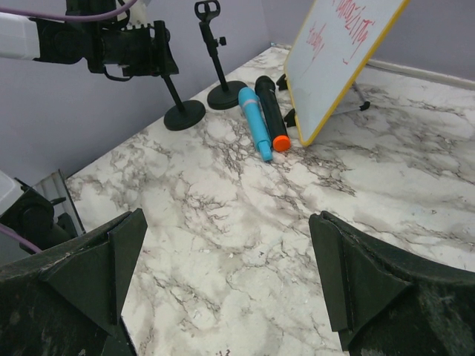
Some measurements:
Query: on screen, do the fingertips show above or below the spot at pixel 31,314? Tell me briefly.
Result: The fingertips appear above the spot at pixel 31,314 in the 2D image.
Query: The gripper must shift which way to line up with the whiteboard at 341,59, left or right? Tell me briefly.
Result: Right, judging by the image.
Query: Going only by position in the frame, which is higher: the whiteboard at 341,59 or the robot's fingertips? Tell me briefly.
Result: The whiteboard at 341,59 is higher in the frame.
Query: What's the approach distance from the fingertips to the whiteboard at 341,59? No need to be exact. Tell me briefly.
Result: 0.36 m in the pointing direction.
